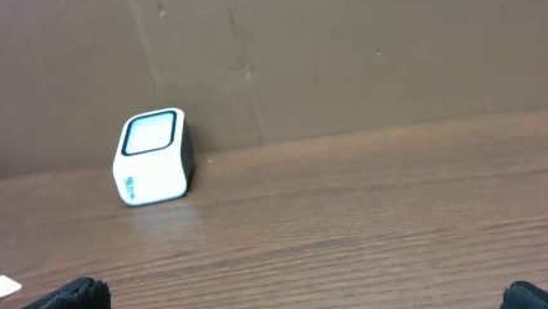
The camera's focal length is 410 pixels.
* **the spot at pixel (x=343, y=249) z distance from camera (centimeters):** 38.5
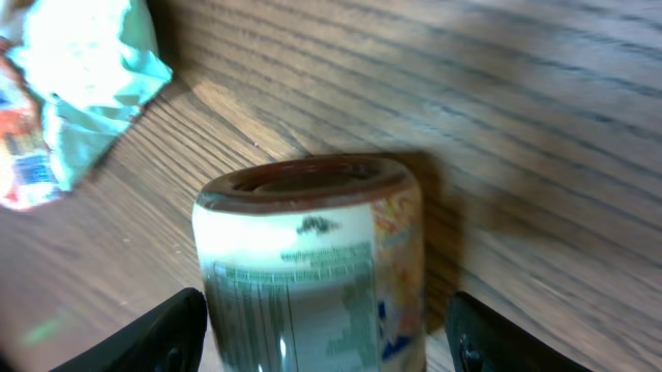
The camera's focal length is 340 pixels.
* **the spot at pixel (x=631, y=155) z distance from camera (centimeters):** 9.5
